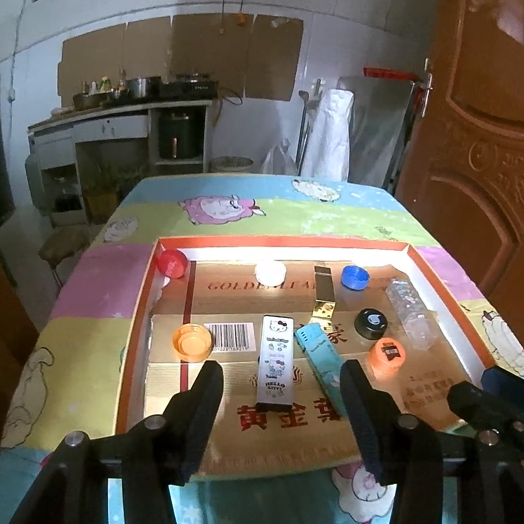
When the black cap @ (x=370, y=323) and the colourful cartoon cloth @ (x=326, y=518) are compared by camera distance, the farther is the black cap.
